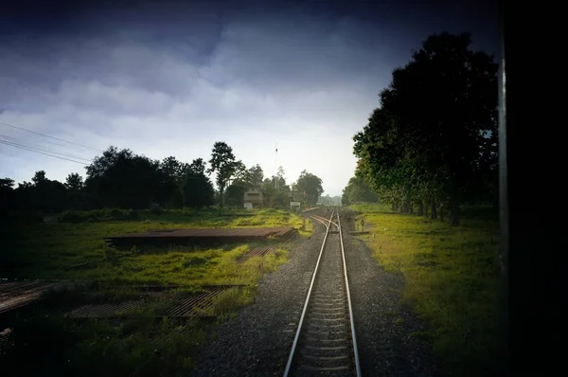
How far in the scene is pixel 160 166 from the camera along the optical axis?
7312 centimetres

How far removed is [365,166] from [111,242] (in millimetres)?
20104

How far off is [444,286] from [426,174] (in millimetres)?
10495

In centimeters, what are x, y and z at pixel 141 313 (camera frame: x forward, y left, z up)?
(824, 412, -360)

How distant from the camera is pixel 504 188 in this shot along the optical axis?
1.57m

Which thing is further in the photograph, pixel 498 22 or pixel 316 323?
pixel 316 323

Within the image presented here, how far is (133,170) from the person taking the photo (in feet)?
216

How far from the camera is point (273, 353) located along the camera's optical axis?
6012 millimetres

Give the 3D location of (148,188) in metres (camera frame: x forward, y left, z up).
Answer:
(66.19, 31.57, -0.11)

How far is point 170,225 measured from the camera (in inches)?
1352

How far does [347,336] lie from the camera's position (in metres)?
6.59

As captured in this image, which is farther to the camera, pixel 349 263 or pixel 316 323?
pixel 349 263

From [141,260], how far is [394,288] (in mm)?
13724

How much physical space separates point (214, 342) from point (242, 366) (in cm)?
132

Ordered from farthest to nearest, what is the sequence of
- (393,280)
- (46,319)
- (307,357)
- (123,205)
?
(123,205), (393,280), (46,319), (307,357)

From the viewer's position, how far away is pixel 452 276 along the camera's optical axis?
1107 centimetres

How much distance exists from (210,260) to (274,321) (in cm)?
891

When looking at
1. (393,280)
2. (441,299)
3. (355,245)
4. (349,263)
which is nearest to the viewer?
(441,299)

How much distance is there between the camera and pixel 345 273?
1182cm

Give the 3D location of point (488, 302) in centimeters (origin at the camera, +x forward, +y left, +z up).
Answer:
(841, -602, -337)

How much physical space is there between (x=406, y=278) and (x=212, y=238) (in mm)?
14169

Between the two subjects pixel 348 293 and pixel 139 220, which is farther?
pixel 139 220

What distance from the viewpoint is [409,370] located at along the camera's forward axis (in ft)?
17.3
